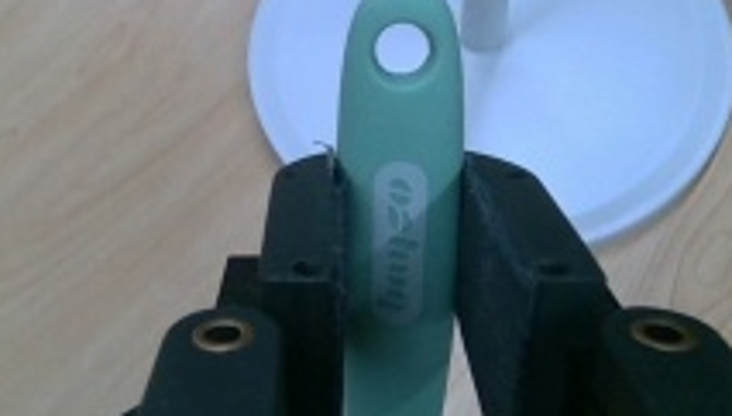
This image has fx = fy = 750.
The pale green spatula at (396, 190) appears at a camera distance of 9.6 cm.
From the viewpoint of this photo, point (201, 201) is 31.5 cm away.
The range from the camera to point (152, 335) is 29.2 cm.
